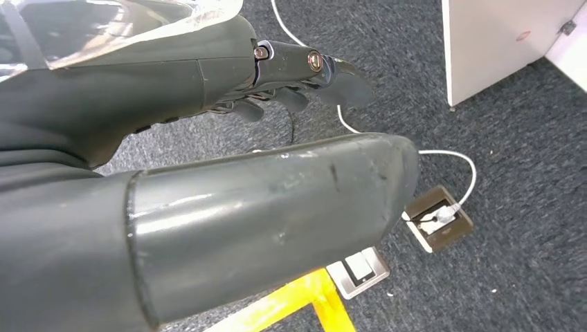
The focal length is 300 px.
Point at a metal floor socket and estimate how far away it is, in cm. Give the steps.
Location: (357, 272)
Opposite edges: (336, 284), (381, 257)
Span in the image = sqrt((381 - 336)^2 + (284 - 257)^2) = 52 px
True span ≈ 11.9 cm
Distance from the camera = focal length * true span / span in the image = 300 * 11.9 / 52 = 68.7 cm
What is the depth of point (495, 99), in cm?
74.7
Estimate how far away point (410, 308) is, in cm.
62.5
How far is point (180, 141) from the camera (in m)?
0.893
